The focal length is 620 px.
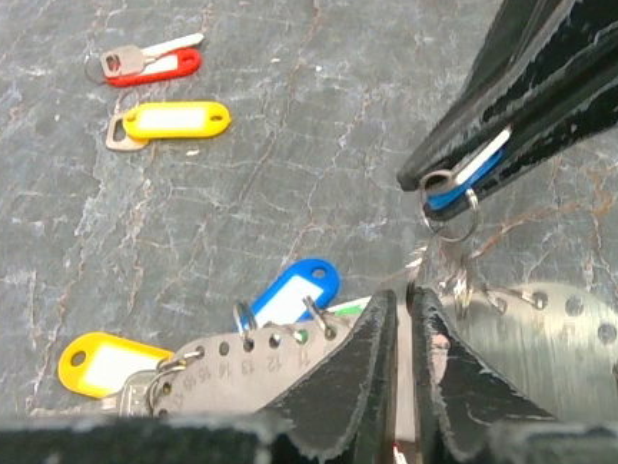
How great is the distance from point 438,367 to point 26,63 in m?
0.32

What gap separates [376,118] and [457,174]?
0.16 m

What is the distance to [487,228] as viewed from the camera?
0.25 meters

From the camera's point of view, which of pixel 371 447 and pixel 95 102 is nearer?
pixel 371 447

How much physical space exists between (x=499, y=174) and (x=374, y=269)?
11.1 centimetres

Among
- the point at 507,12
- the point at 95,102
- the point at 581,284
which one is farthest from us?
the point at 95,102

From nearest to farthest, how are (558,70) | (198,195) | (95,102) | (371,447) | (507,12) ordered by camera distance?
1. (371,447)
2. (558,70)
3. (507,12)
4. (198,195)
5. (95,102)

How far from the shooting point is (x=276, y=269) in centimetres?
25.1

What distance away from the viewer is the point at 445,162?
144 millimetres

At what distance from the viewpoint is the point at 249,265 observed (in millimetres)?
254

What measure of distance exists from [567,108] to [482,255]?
0.12 m

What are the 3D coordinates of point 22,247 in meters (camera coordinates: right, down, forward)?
(-0.115, 0.006, 0.275)

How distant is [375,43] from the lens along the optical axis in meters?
0.33

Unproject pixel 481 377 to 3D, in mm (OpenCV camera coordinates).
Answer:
(26, 22, 90)

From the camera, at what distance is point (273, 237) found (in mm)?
261

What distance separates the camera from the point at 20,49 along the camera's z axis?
35.8cm

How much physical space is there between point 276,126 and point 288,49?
5.9 centimetres

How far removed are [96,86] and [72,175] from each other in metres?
0.06

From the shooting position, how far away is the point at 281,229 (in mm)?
263

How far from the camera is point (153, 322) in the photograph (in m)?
0.24

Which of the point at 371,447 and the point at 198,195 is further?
the point at 198,195

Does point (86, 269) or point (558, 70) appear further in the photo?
point (86, 269)

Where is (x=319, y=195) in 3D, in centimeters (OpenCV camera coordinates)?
(0.6, -1.6, 27.2)
